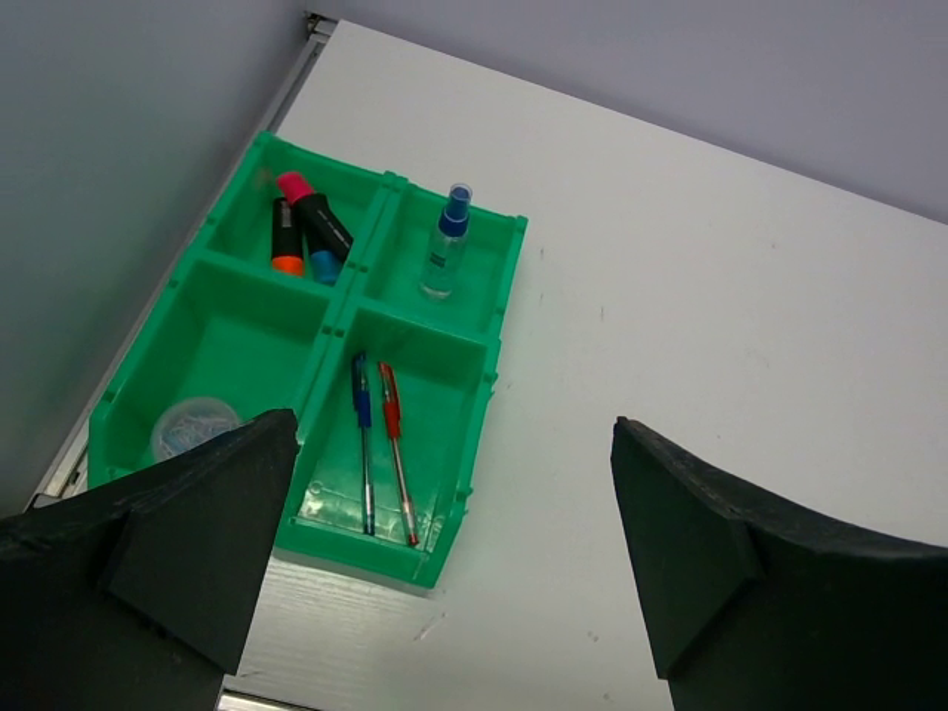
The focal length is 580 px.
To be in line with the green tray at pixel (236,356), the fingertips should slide 18.9 cm to the left.
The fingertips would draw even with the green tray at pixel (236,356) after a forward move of 21.8 cm.
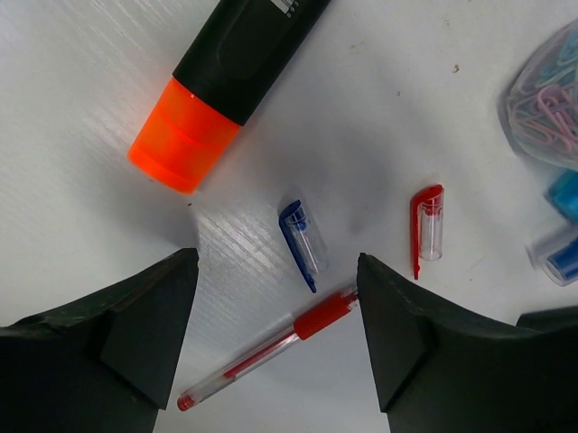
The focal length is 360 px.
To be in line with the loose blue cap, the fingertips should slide 1.2 cm to the right.
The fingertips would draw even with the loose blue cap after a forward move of 1.2 cm.
